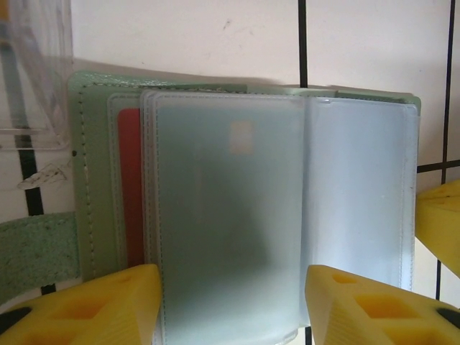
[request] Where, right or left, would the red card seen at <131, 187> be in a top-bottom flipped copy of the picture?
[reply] left
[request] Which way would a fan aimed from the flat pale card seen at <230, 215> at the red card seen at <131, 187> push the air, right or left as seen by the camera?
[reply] left
